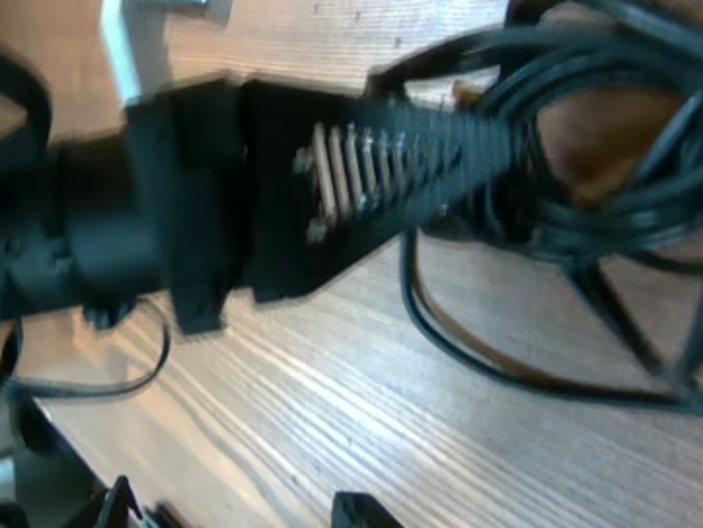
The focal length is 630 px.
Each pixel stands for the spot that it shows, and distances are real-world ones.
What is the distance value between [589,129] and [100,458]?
1.927ft

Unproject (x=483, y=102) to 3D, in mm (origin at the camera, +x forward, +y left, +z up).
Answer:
(206, -39, 49)

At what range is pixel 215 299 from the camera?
162 mm

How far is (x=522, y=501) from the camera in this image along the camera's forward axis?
29.3cm

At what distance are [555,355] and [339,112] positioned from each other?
0.486 feet

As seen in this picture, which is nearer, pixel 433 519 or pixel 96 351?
pixel 433 519

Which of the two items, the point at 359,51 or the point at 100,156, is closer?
the point at 100,156

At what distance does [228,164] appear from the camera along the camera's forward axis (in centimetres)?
16.6

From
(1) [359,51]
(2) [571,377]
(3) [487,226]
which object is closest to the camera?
(3) [487,226]

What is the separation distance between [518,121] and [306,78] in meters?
0.169

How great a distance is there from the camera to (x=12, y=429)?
216.6 centimetres

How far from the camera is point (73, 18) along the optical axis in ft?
1.716

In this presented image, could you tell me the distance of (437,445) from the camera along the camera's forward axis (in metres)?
0.322

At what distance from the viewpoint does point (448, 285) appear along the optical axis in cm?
30.4

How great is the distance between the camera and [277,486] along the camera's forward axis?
0.421 meters

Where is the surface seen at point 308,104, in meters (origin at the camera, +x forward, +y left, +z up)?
(0.179, 0.013, 0.045)

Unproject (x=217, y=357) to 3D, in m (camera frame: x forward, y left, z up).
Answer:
(0.447, 0.097, -0.068)

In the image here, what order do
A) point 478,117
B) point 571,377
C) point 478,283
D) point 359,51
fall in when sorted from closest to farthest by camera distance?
1. point 478,117
2. point 571,377
3. point 478,283
4. point 359,51

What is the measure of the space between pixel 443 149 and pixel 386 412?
0.601 ft

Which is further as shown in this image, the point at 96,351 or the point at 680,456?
the point at 96,351

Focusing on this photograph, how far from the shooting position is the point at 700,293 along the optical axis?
23.6 centimetres

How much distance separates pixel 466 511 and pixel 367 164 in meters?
0.202

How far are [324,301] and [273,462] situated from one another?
0.131 m
